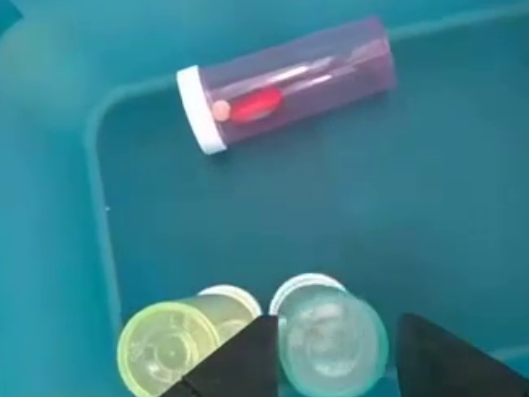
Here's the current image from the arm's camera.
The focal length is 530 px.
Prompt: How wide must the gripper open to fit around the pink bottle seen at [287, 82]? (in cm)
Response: 2.3cm

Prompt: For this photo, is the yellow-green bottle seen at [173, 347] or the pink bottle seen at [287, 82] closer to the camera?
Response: the yellow-green bottle

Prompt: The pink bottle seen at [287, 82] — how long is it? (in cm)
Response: 6.4cm

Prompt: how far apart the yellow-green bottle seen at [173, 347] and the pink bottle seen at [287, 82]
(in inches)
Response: 3.5in

